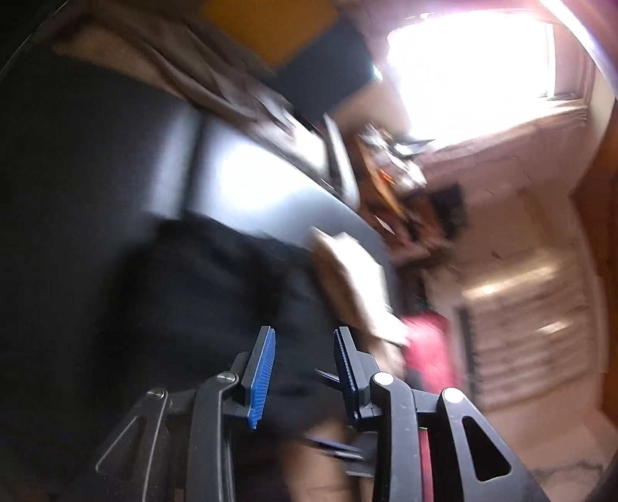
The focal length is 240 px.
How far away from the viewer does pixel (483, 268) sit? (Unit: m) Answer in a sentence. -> Pixel (483, 268) has a depth from the camera of 2.594 m.
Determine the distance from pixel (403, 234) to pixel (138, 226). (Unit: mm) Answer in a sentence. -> The direct distance between pixel (403, 234) and pixel (138, 226) works out to 1976 mm.
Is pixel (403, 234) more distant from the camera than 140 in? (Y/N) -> N
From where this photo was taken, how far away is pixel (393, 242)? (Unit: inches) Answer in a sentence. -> Pixel (393, 242) has a depth from the camera of 78.7 in.
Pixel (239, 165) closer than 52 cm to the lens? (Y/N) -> Y
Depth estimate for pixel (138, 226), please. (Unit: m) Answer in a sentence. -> The range from the camera to pixel (138, 226) is 0.209 m.
